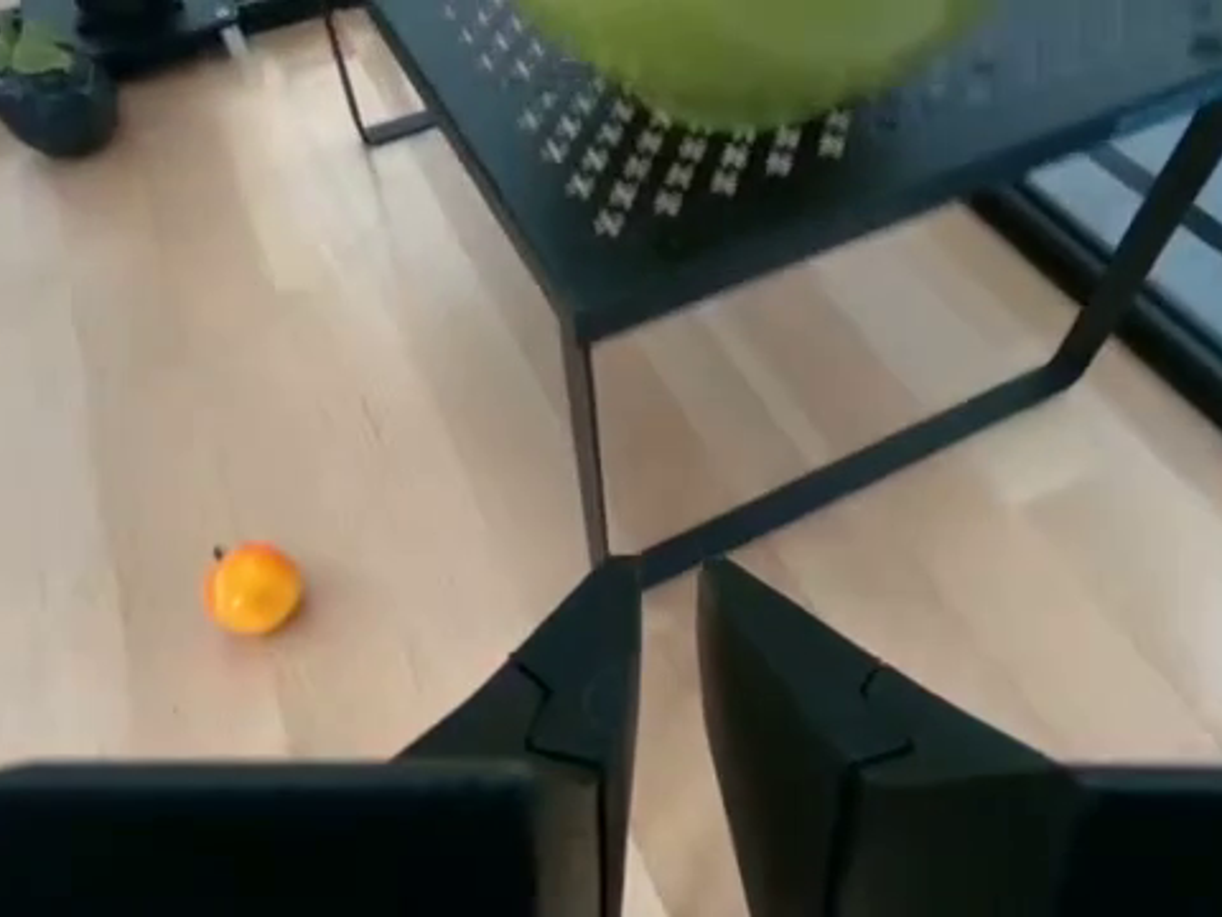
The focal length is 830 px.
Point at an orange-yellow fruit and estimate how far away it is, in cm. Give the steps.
Position in the image: (253, 584)
Edge pixels: (207, 588), (301, 588)
Apparent span = 301 - 207 = 94 px
Actual span ≈ 3.2 cm
Depth = focal length · actual span / apparent span = 830 · 3.2 / 94 = 28.3 cm
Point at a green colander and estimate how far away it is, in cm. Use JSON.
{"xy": [734, 64], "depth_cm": 17.1}
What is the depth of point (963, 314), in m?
0.381
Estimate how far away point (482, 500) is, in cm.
33.5
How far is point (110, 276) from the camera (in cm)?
41.8
